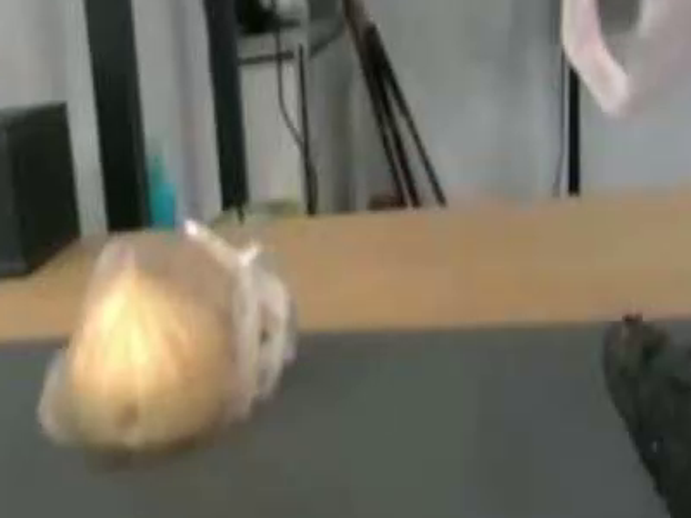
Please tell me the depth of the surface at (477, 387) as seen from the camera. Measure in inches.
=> Looks like 16.5 in.
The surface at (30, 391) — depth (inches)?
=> The camera is 17.7 in from the surface at (30, 391).
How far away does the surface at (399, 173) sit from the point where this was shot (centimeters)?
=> Roughly 271.2 cm from the viewpoint.
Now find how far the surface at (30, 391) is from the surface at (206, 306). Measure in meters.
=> About 0.129 m.
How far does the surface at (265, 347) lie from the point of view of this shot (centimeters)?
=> It's 42.3 cm away.
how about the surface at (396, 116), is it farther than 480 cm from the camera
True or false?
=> False.
